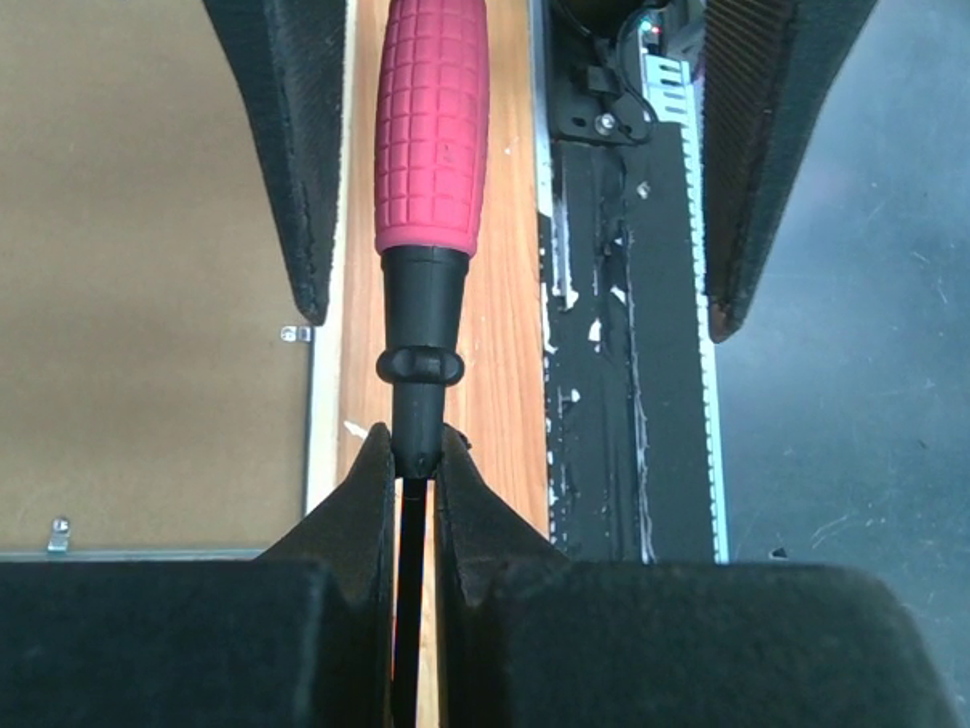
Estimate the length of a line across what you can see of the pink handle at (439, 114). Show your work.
Physical span: about 2.0 cm
Endpoints: (378, 112), (487, 116)
Apparent span = sqrt((487 - 378)^2 + (116 - 112)^2) = 109 px
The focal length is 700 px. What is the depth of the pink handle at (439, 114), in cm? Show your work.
Distance from the camera = focal length * physical span / apparent span = 700 * 2.0 / 109 = 12.8 cm
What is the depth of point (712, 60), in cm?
12.4
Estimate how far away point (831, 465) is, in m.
0.488
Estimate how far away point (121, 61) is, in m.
0.365
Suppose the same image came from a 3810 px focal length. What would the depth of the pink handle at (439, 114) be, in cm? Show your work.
Distance from the camera = focal length * physical span / apparent span = 3810 * 2.0 / 109 = 69.9 cm
